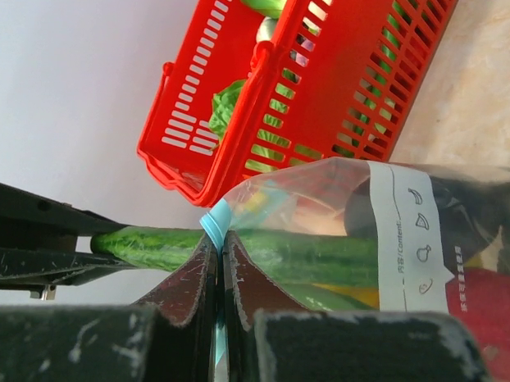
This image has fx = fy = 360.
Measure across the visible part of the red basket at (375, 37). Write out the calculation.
Real size ≈ 38.0 cm
Edges: (156, 97), (414, 97)
Size in pixels = 414 - 156 = 258 px
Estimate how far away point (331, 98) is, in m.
0.369
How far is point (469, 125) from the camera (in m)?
0.382
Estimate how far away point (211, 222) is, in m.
0.134
